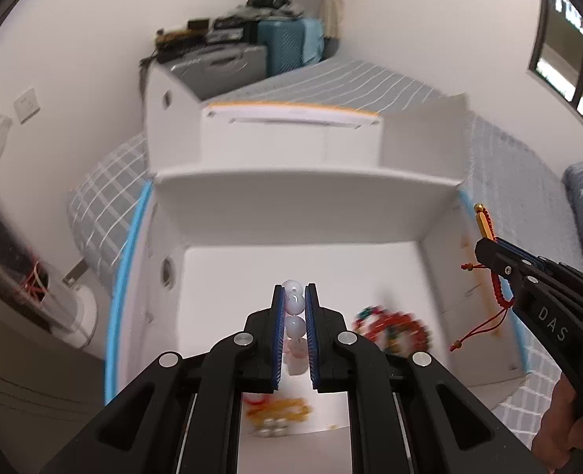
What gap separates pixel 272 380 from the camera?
6.1cm

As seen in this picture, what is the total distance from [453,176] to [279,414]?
1.066 feet

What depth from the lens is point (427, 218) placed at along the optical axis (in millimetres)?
271

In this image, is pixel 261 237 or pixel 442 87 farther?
pixel 442 87

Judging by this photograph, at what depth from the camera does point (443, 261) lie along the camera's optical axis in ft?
0.863

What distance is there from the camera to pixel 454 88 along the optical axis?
0.786 meters

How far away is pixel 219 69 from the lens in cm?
62.6

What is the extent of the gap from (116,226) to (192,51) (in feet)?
2.228

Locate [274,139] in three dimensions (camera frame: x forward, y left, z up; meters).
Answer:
(0.399, 0.029, 0.171)

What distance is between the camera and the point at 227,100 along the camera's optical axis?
586mm

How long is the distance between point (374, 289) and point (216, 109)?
1.261 feet

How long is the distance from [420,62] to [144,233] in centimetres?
128.4

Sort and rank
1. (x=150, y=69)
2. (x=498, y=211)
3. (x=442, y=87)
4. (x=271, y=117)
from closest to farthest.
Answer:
(x=150, y=69) < (x=271, y=117) < (x=498, y=211) < (x=442, y=87)

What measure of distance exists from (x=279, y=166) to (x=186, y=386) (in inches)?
7.09

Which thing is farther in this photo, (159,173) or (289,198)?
(289,198)

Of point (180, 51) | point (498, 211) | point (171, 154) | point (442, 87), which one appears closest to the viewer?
point (171, 154)

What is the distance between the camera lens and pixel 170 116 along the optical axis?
0.734 feet

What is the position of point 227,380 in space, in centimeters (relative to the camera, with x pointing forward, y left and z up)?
(5.4, 1.7, -3.8)

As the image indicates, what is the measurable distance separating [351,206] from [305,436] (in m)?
0.242

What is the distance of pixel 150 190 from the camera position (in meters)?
0.181

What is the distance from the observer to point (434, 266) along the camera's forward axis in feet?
0.926

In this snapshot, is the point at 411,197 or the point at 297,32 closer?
the point at 411,197

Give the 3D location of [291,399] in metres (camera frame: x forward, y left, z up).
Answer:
(0.198, 0.000, -0.160)
